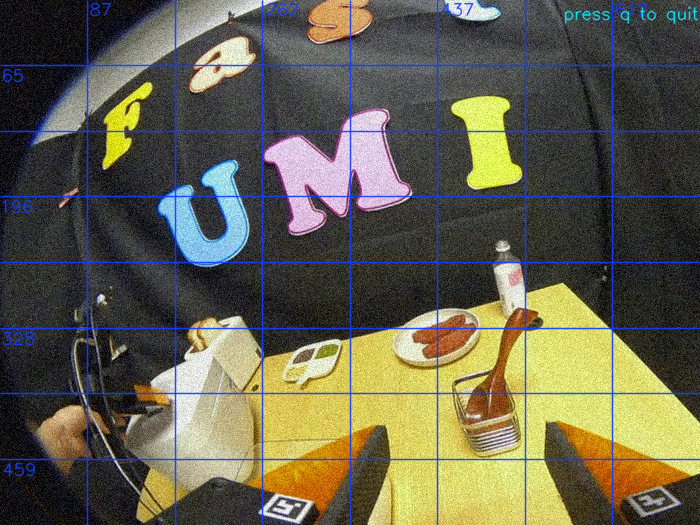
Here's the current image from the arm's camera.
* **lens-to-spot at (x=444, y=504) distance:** 11 in
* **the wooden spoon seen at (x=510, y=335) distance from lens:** 13 in
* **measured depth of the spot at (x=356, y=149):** 31 in
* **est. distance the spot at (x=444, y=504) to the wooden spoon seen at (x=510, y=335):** 11 in
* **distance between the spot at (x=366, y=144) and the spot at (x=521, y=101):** 18 in
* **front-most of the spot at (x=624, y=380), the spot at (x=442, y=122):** The spot at (x=624, y=380)
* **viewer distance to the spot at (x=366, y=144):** 31 in
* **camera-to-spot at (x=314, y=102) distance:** 31 in
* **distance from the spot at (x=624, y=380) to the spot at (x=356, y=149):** 33 in
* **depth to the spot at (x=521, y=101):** 27 in
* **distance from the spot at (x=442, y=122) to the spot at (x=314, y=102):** 14 in
